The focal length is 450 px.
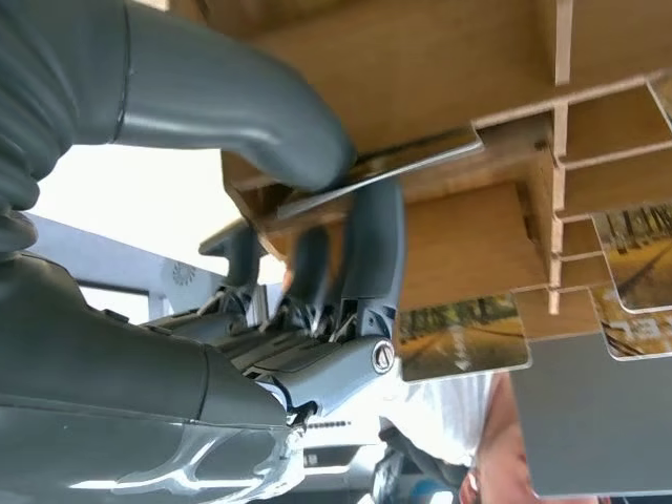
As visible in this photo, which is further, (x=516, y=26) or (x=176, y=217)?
(x=176, y=217)

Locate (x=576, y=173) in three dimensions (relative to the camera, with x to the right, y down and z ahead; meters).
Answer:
(0.085, -0.028, 0.157)

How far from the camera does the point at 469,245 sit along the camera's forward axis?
21.4cm

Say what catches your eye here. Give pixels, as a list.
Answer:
- room key card (398, 158)

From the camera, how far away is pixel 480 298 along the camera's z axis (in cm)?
20.8

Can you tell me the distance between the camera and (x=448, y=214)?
22.2cm

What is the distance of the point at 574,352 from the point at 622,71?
29.3 cm

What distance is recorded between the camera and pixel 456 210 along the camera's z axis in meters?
0.221

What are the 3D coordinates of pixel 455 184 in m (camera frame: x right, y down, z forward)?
(0.058, -0.033, 0.217)

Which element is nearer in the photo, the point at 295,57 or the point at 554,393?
the point at 295,57

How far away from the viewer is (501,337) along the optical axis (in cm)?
19.2

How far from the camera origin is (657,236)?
14.4 centimetres

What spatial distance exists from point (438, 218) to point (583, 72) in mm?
116

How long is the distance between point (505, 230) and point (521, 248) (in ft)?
0.037

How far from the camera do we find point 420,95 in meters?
0.130

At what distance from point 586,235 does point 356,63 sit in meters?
0.109

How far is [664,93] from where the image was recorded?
0.333 feet
